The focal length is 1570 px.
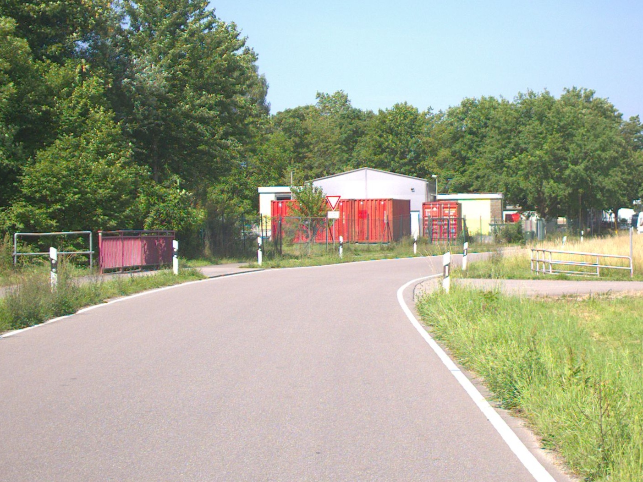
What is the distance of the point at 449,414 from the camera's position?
41.4ft

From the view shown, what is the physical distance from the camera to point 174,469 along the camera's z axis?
31.7ft

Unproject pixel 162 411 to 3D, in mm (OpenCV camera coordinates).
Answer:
(-1282, 1357, 12628)

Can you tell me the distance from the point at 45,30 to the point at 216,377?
45187 mm

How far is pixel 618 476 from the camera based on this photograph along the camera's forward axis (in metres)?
8.96

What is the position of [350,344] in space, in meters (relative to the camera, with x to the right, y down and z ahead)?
(0.37, 1.30, 19.94)

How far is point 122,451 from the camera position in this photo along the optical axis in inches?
409

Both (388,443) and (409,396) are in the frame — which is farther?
(409,396)

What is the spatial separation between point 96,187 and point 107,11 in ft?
37.8

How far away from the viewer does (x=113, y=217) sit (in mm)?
47445

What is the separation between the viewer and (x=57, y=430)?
11427 millimetres

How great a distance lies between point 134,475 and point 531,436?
3.25 meters

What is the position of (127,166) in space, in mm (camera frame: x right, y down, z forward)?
(-5884, -2255, 47812)

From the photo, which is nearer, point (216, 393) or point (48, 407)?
point (48, 407)

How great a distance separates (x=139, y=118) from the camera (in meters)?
58.4

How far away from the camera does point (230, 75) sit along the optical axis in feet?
205

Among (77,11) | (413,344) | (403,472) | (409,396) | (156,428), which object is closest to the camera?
(403,472)

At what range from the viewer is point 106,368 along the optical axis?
54.1 ft

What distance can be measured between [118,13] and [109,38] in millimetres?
2022

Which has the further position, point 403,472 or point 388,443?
point 388,443

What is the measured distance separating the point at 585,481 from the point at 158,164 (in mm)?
47741

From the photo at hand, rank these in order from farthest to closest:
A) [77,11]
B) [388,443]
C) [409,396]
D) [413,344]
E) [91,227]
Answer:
[77,11] → [91,227] → [413,344] → [409,396] → [388,443]

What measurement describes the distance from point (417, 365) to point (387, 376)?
1.29 meters
